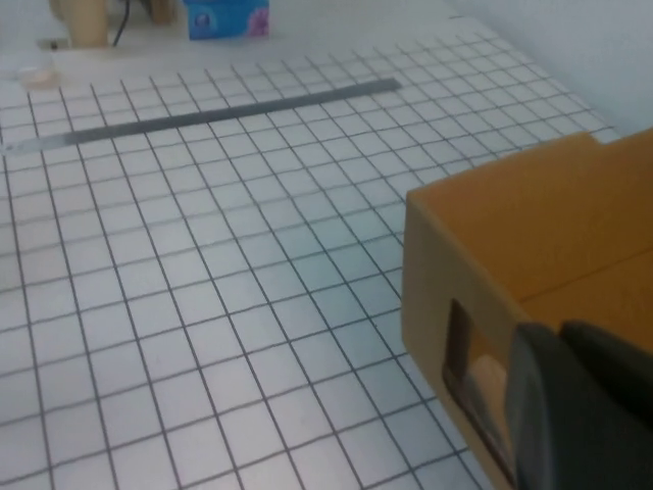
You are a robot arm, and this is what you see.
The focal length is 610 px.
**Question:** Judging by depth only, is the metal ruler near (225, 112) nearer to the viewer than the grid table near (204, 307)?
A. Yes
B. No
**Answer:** B. No

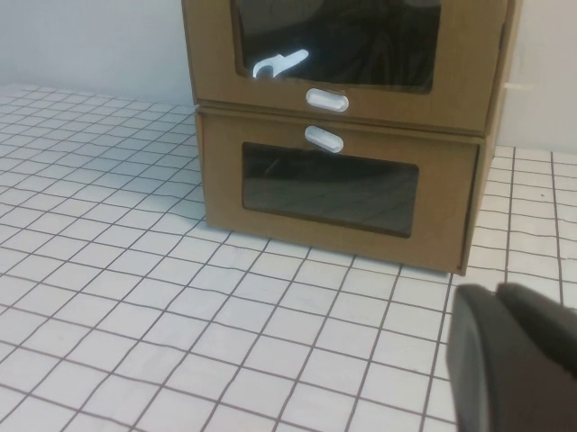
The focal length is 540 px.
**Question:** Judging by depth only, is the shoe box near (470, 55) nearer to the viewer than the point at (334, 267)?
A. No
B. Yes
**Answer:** B. Yes

